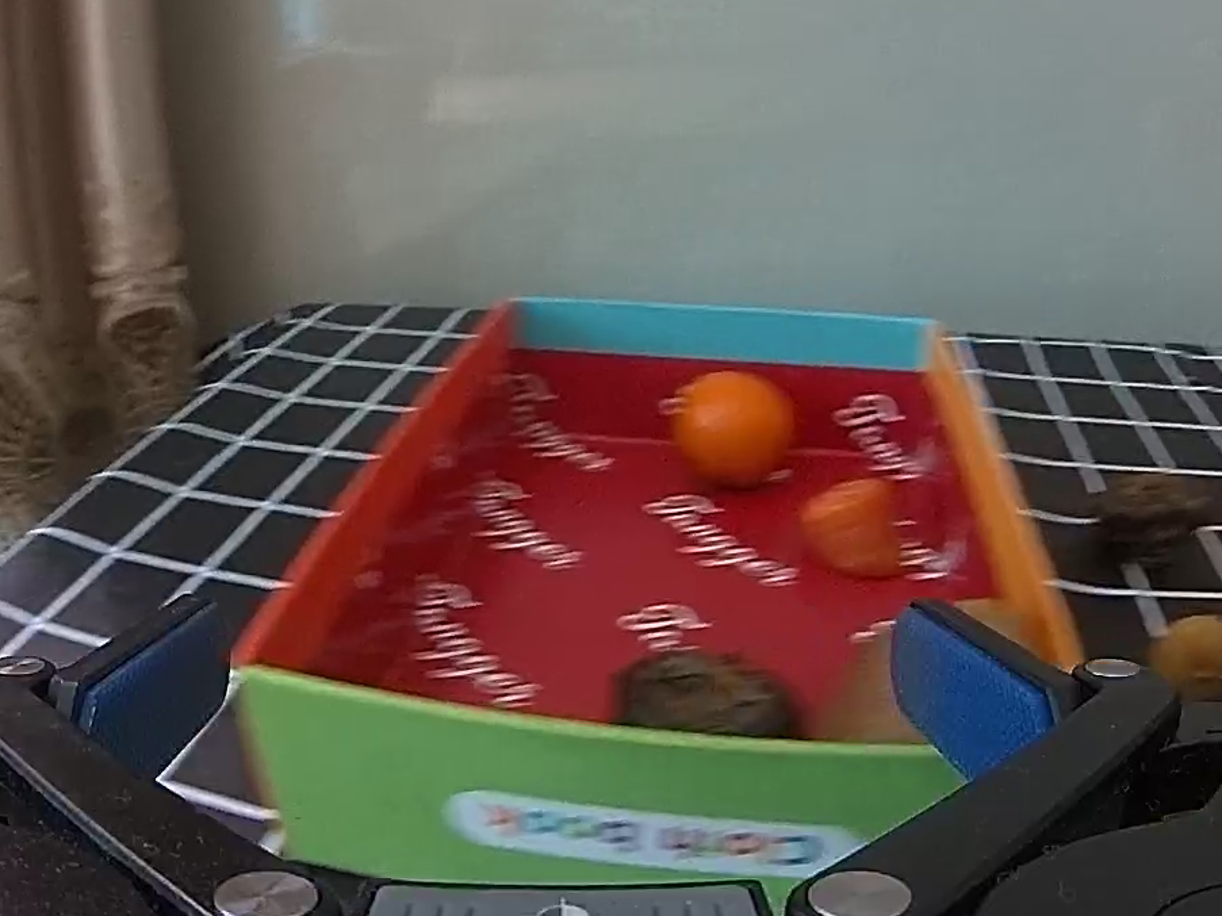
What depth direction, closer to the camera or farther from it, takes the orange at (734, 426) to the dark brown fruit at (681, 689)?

Closer.

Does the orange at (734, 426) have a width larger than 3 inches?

No.

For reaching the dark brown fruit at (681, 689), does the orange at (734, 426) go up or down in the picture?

Down.

